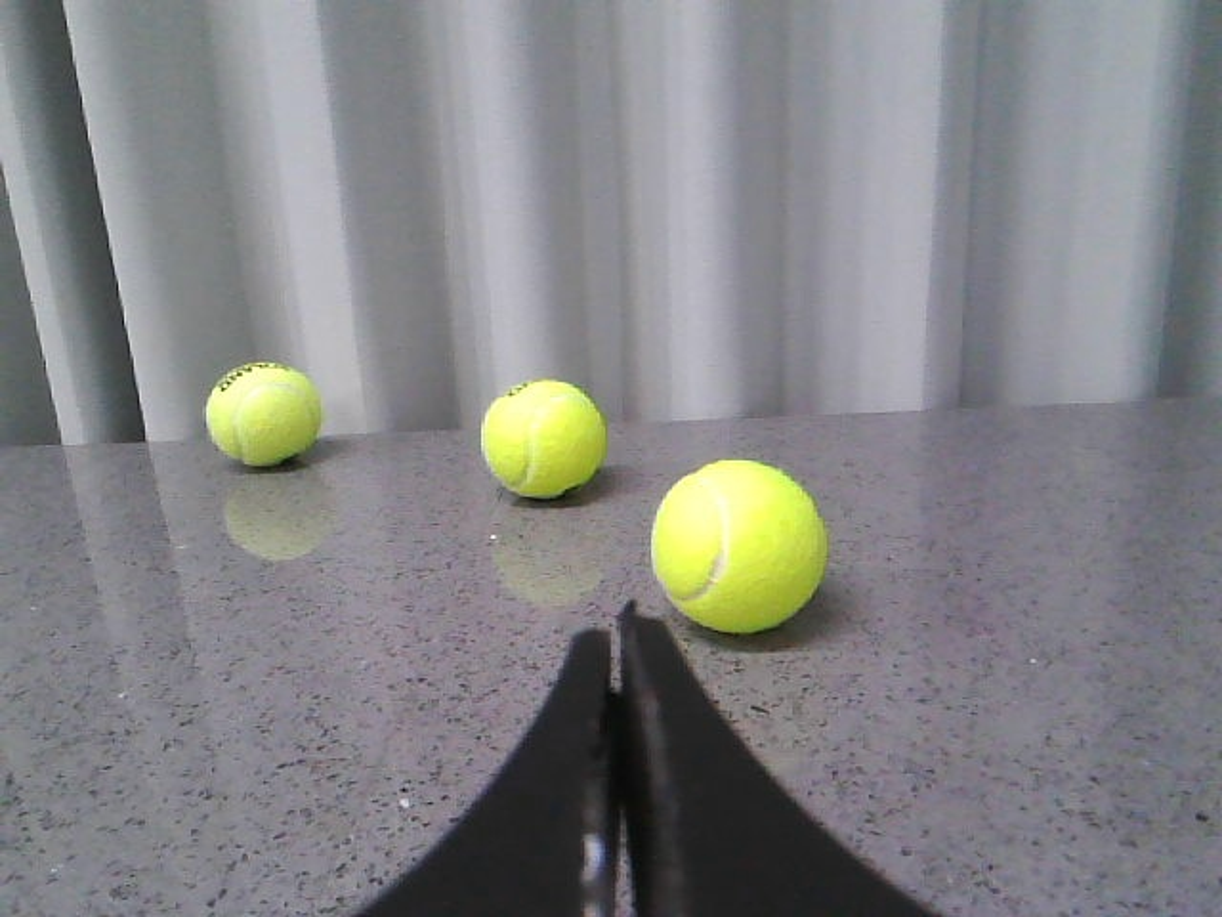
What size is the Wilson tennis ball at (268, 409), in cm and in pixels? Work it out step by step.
Actual size ≈ 6.9 cm
Edges: (212, 438), (314, 387)
Size in pixels = √((314 − 212)² + (438 − 387)²) = 114 px
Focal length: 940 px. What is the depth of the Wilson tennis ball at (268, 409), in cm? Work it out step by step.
Depth = focal length × actual size / size in pixels = 940 × 6.9 / 114 = 56.9 cm
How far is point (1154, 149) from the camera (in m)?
0.616
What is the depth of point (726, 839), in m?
0.070
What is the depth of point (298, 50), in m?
0.601
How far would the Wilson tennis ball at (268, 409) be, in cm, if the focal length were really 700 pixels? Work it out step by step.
Depth = focal length × actual size / size in pixels = 700 × 6.9 / 114 = 42.4 cm
